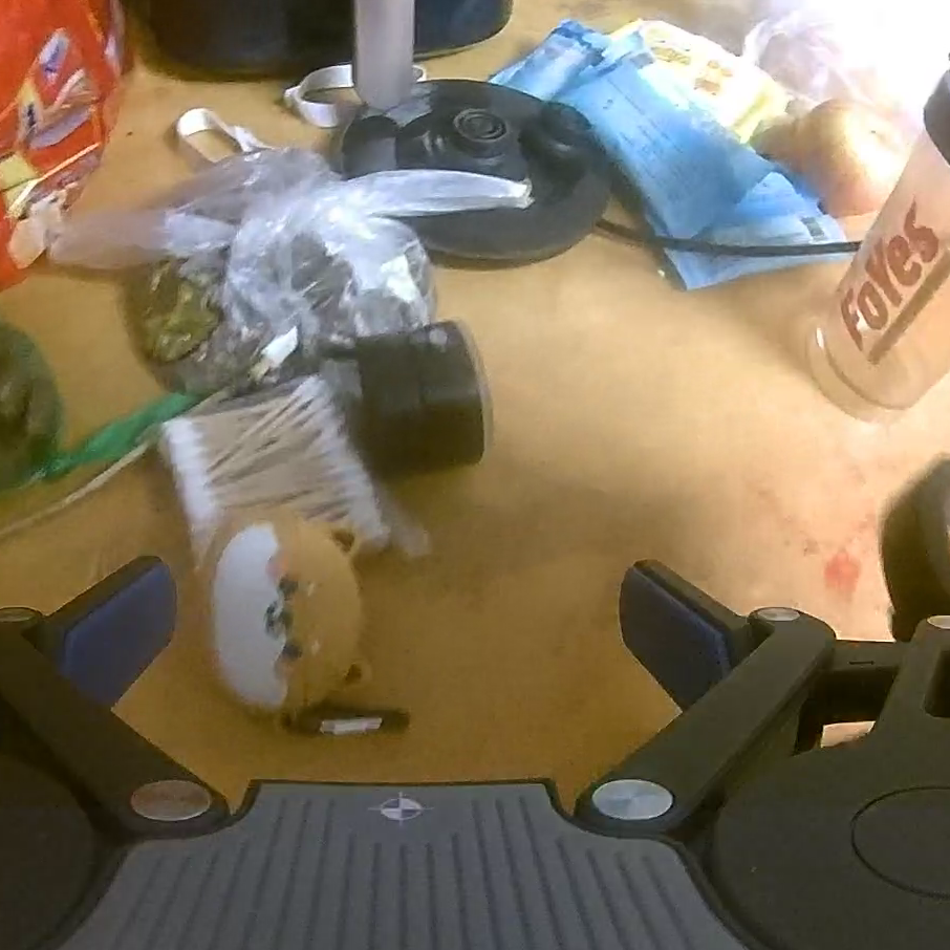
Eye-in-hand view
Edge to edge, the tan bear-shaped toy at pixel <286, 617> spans 2.0 in.
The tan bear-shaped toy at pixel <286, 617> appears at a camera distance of 9.4 in.
